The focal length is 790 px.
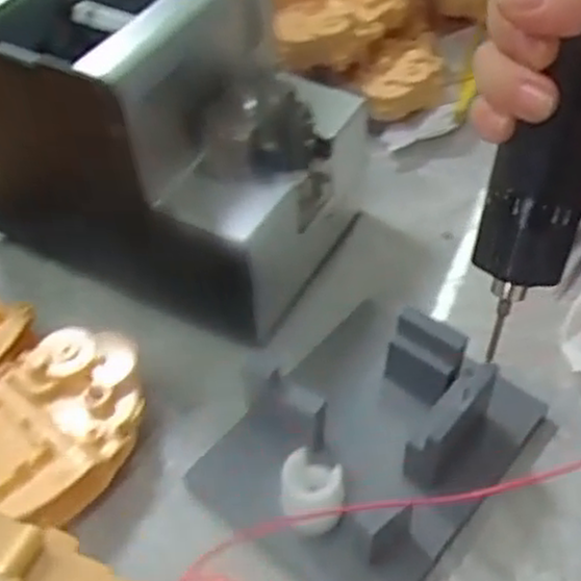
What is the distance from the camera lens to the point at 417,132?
0.499 m

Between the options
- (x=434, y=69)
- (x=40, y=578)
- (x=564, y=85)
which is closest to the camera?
(x=40, y=578)

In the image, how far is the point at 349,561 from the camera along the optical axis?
0.322 m

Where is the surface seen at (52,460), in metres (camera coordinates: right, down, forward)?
(-0.101, 0.072, 0.334)

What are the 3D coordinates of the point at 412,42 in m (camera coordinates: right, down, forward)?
(0.082, -0.167, 0.532)

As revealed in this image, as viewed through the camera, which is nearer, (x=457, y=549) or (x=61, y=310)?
(x=457, y=549)

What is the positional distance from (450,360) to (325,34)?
9.26 inches

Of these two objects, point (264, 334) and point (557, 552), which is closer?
point (557, 552)

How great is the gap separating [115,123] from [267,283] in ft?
0.413

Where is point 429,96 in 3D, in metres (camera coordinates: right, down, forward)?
(0.089, -0.124, 0.506)

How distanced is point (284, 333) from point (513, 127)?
184 mm

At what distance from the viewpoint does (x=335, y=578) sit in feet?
1.054

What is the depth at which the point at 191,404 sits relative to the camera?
1.279 feet

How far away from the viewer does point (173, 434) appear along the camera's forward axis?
1.241ft

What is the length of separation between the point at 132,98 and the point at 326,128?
104mm

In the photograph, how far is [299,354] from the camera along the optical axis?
39.9 cm

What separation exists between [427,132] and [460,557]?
0.891 feet

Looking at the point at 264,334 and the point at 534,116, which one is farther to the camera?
the point at 264,334

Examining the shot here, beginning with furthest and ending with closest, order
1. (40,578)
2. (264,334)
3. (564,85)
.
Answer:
(264,334), (564,85), (40,578)

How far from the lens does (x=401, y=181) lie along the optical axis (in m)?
0.493

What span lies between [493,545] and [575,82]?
19.6 centimetres

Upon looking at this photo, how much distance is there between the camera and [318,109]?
1.310ft

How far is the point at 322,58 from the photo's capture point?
49.2cm
